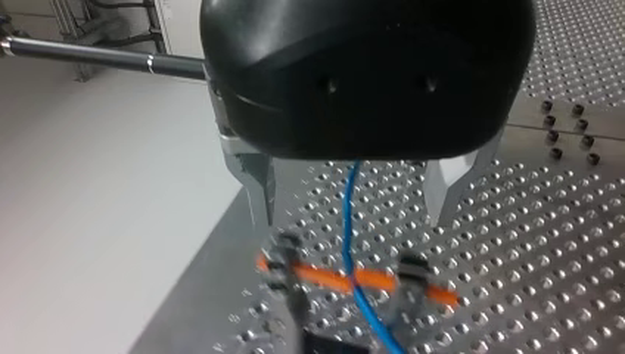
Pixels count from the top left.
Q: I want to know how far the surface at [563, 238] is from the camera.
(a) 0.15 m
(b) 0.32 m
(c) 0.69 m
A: (b) 0.32 m
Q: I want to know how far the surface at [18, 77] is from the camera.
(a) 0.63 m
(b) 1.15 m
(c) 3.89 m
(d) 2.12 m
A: (d) 2.12 m
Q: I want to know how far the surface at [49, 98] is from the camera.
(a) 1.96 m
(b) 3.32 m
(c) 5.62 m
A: (a) 1.96 m
